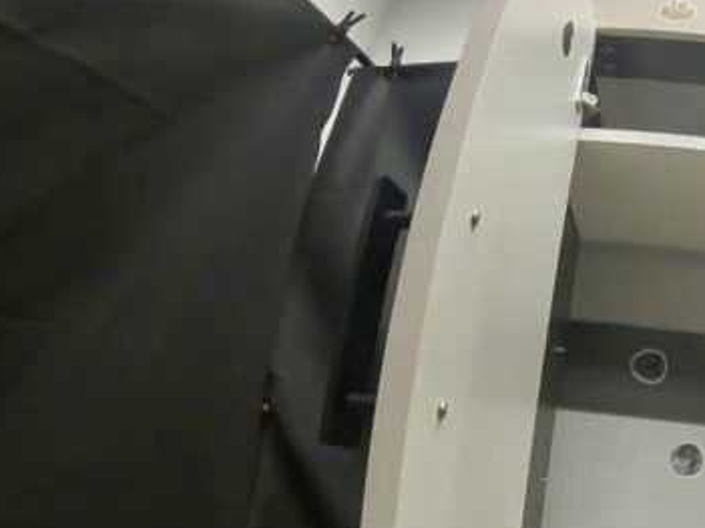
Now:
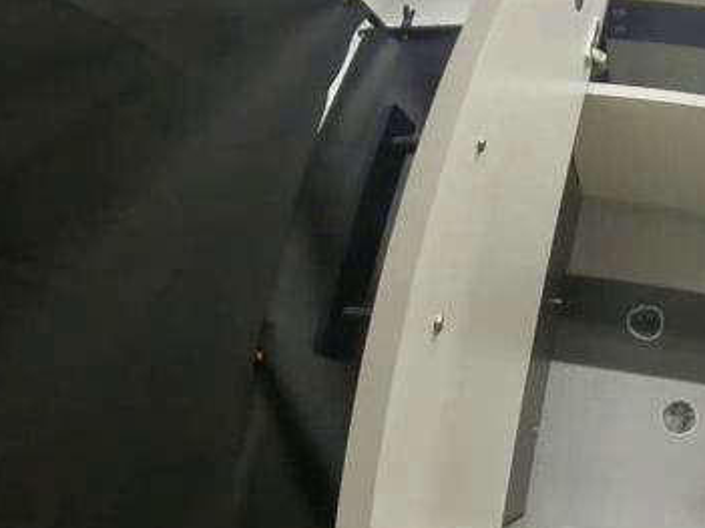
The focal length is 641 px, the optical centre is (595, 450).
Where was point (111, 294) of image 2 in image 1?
[114, 349]
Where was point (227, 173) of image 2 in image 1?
[224, 223]
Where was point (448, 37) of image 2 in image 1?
[440, 77]
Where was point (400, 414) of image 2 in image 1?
[411, 500]
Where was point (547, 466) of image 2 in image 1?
[557, 516]
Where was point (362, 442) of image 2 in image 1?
out of view
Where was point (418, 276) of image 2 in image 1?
[420, 361]
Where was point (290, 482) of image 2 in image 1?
out of view
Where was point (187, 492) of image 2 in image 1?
out of view
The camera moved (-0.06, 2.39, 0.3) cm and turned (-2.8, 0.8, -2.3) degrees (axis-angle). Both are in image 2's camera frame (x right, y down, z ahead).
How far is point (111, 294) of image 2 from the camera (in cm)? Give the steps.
Same point in image 1: (114, 349)
Lens distortion: too large to triangulate
Depth by eye: about 63.5 cm
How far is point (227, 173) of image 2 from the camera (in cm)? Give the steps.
Same point in image 1: (224, 223)
Lens distortion: too large to triangulate
Depth by eye: about 79.6 cm
